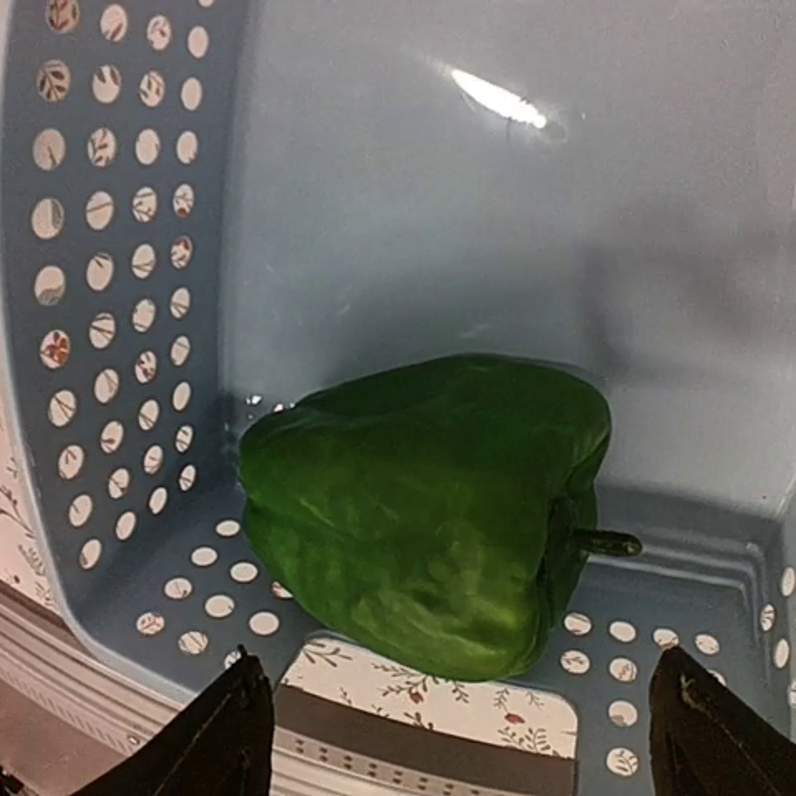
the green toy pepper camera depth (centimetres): 11
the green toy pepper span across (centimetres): 9
